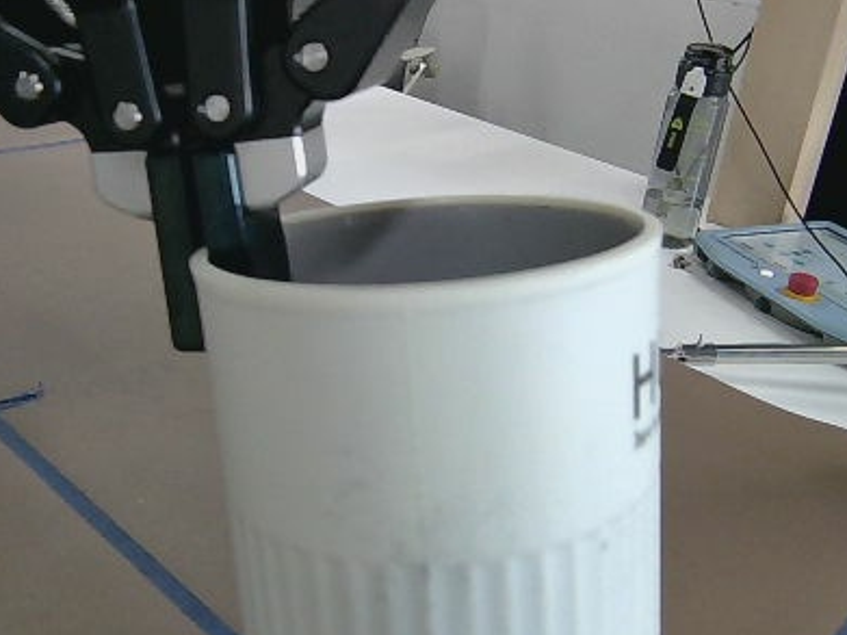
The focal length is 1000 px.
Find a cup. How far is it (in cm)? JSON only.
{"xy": [438, 480], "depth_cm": 15.7}
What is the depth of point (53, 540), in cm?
46.5
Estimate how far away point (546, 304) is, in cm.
15.3
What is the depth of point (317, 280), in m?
0.218
